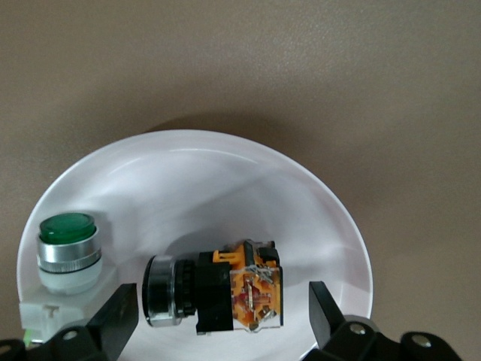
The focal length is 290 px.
To tow the green button near (68, 252) over to the orange switch near (214, 295), which way should the robot drag it, right or left? right
From the camera's view, which side of the orange switch near (214, 295) should I push, right or left, to slide it toward the green button near (68, 252)? right
